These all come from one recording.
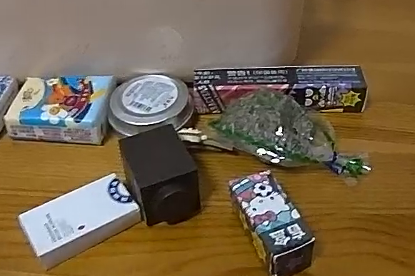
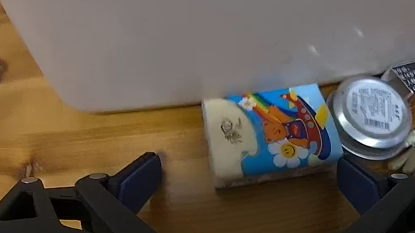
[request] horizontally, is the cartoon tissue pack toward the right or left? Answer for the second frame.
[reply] right
